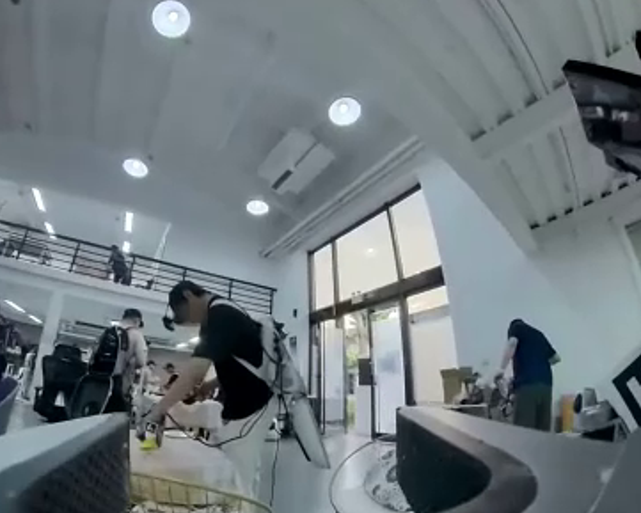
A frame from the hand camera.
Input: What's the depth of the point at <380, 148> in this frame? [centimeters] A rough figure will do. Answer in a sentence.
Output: Seen from the camera, the point at <380, 148> lies at a depth of 531 centimeters.
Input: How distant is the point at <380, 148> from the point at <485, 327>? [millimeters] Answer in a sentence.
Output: In the real scene, the point at <485, 327> and the point at <380, 148> are separated by 3770 millimeters, point to point.
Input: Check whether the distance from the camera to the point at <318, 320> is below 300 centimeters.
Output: No
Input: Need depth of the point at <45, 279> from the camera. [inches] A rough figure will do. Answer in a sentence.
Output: Relative to the camera, the point at <45, 279> sits at a depth of 140 inches.
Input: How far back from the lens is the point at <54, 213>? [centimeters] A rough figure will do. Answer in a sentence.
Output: The point at <54, 213> sits 483 centimeters from the camera.
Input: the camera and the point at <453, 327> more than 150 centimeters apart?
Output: Yes
